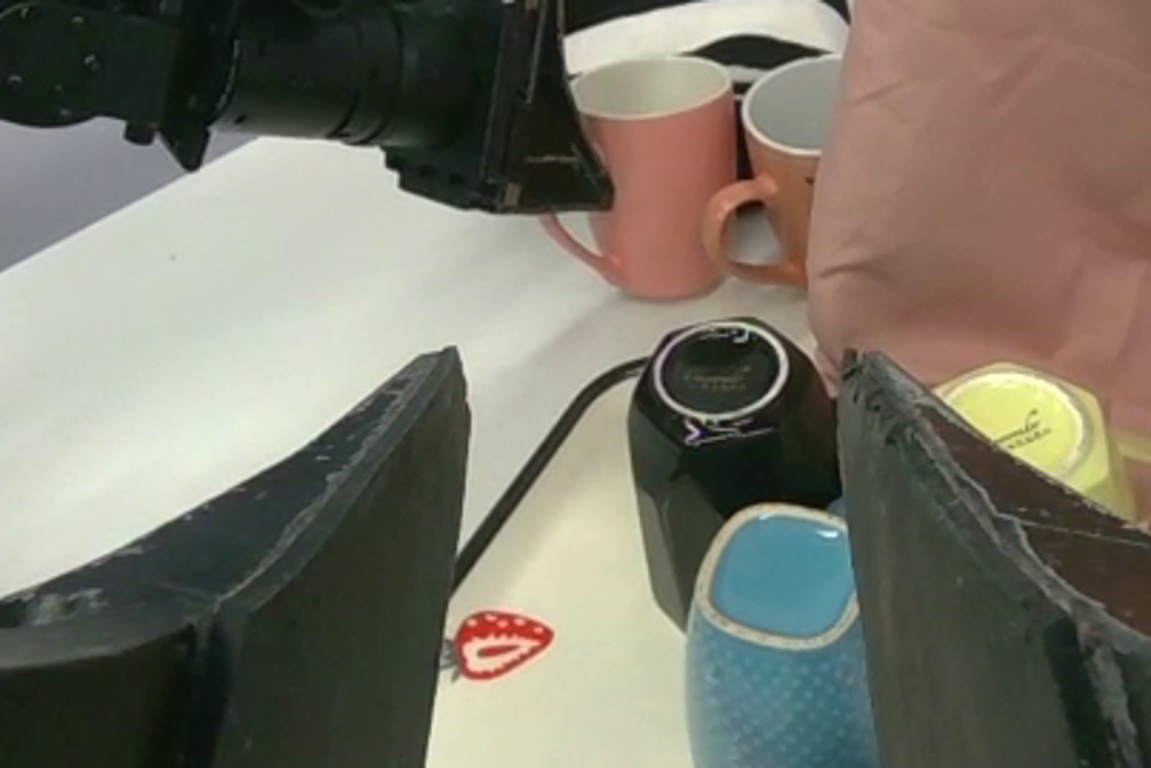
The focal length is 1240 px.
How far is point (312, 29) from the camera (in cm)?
43.4
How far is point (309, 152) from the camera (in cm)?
79.8
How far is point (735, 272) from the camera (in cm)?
59.7
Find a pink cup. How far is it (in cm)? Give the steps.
Pixel: (672, 175)
Opposite edges: (627, 291), (654, 58)
Size in pixels = sqrt((654 - 627)^2 + (291 - 58)^2) = 235 px
Real size: about 11.6 cm
Depth = focal length * real size / size in pixels = 1240 * 11.6 / 235 = 61.2 cm
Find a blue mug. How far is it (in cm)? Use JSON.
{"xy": [772, 623], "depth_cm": 35.3}
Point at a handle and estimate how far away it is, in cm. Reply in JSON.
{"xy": [755, 189], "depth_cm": 55.8}
